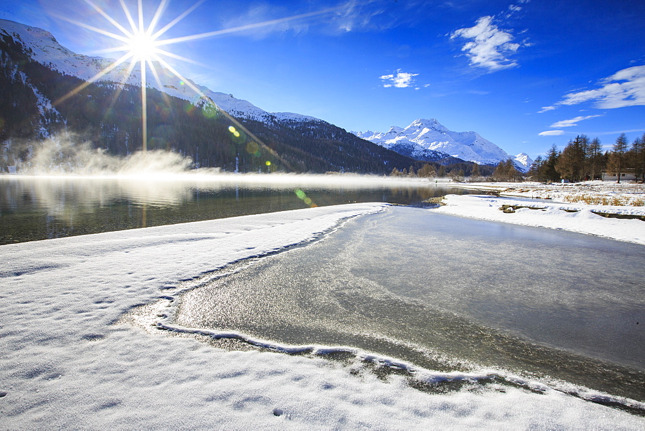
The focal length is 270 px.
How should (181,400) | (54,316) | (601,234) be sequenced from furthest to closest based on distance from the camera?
1. (601,234)
2. (54,316)
3. (181,400)

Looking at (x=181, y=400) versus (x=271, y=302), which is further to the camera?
(x=271, y=302)

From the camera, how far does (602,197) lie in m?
27.8

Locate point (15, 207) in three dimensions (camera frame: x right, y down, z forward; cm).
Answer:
(-2733, -72, 2419)

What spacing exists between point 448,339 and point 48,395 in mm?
5951

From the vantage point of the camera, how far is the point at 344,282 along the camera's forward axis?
7848 mm

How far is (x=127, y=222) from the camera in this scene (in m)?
18.6

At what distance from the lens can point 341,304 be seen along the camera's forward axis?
21.3 feet

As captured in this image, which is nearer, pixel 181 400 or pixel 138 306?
pixel 181 400

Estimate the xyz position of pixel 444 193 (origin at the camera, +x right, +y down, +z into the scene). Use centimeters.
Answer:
(2711, -496, 6066)

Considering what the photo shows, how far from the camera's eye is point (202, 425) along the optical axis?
9.59 feet

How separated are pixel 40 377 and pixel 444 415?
5.25 meters

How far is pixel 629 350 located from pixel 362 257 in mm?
6882

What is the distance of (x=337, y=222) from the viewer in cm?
1862

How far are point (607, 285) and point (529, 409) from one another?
23.8ft

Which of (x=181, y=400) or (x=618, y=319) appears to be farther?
(x=618, y=319)

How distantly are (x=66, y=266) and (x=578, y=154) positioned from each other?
319ft

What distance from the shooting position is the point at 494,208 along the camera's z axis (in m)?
25.3

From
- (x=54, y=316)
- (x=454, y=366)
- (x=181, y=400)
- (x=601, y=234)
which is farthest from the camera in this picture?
(x=601, y=234)

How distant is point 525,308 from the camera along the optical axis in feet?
21.0

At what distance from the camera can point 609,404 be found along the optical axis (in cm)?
352

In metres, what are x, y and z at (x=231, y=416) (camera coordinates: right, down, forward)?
(-1.03, 2.26, 3.05)

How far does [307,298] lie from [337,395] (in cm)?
334
